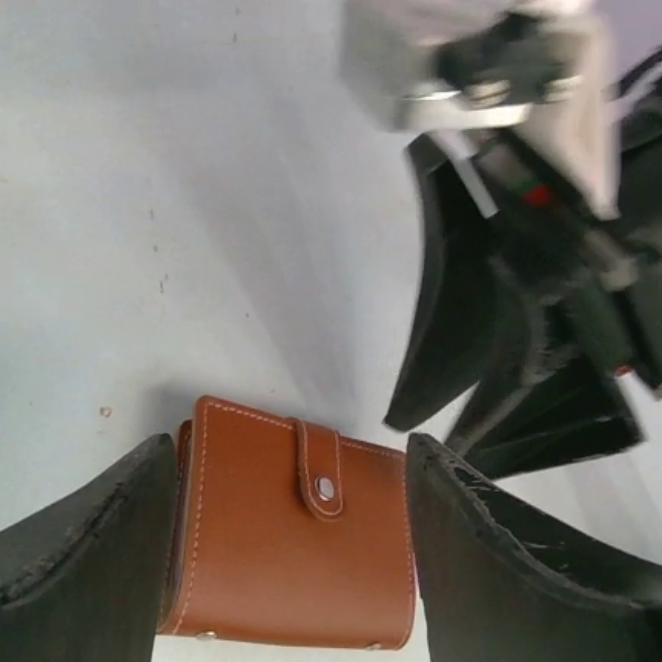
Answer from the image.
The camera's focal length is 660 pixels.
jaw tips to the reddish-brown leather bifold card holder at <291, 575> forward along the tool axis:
0.3 inches
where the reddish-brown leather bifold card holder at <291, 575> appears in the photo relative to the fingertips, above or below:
below
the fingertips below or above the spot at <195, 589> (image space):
above
